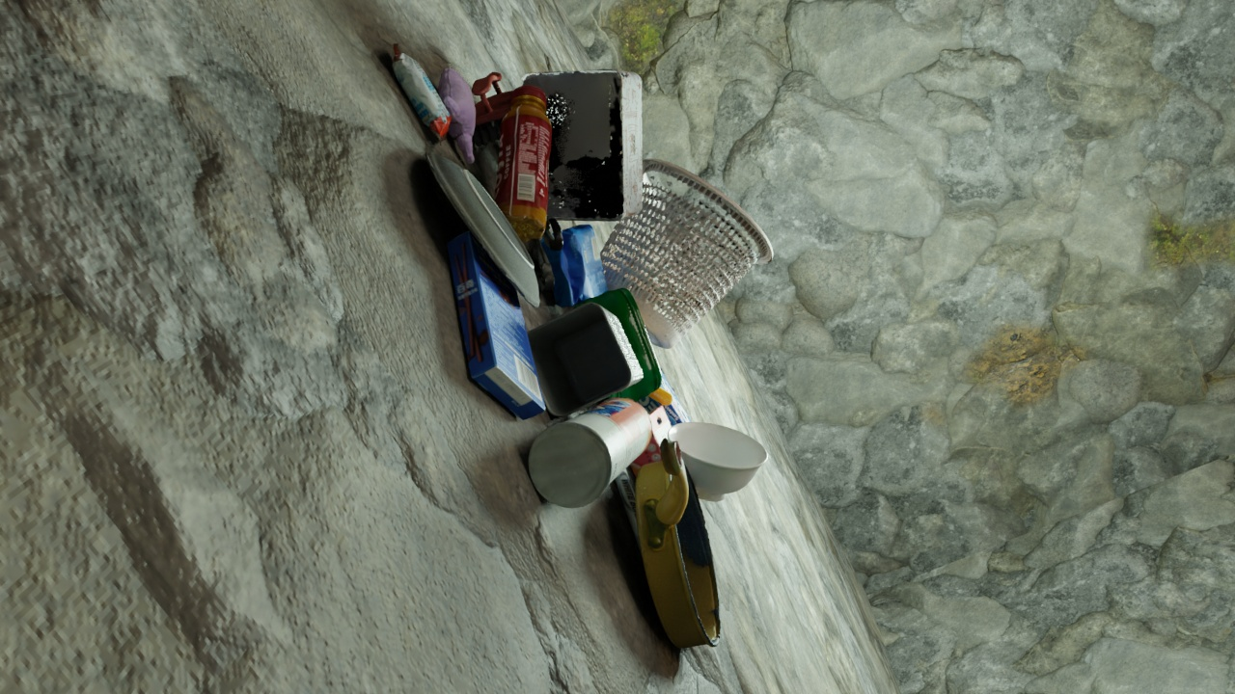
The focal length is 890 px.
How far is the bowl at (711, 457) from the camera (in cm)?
103.2
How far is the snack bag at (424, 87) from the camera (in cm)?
88.1
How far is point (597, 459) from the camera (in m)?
0.789
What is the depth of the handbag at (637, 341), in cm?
101.8
